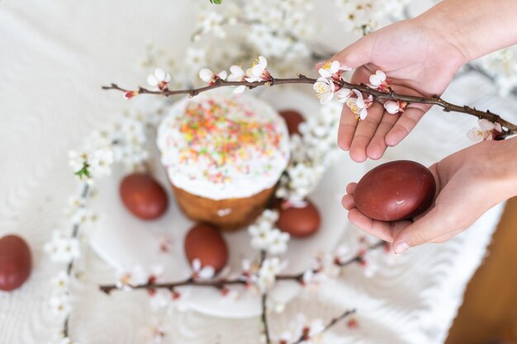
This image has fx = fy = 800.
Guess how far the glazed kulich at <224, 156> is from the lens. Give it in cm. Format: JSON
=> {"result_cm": 67}
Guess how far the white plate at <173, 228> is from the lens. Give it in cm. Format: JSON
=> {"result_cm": 75}
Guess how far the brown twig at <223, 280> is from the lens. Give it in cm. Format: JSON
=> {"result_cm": 70}
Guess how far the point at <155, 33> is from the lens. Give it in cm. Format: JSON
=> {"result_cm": 84}
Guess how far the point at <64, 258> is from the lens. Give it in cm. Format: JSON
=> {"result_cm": 70}
